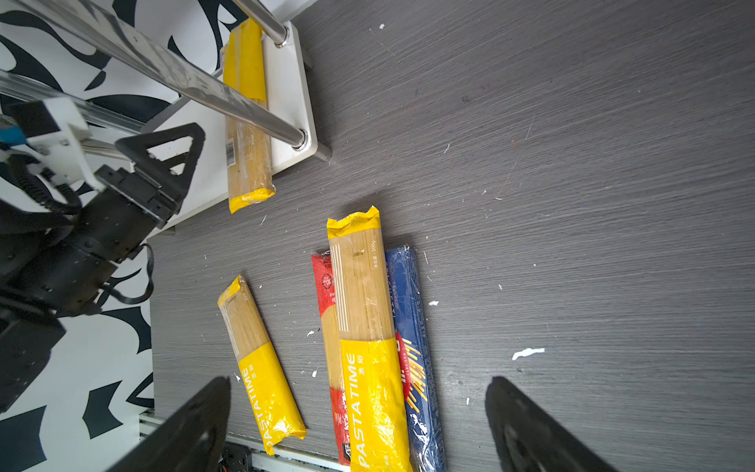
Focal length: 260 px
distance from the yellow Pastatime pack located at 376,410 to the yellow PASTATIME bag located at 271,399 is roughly 22.5 cm
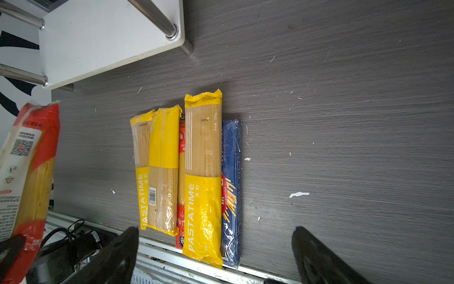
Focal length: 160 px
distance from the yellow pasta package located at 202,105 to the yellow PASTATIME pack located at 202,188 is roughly 14.8 cm
